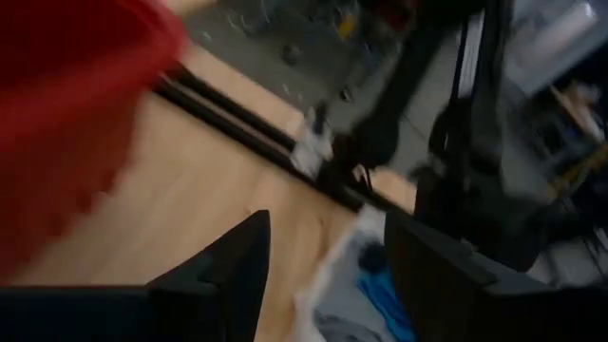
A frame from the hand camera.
> I need to know whether the blue garment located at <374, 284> is less than 10 centimetres from the hand's fingertips.
No.
> I need to know whether the cloth located at <349, 321> is less than 18 centimetres from the hand's fingertips.
No.
> I need to know whether the red basket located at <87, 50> is less than 20 centimetres from the hand's fingertips.
No.
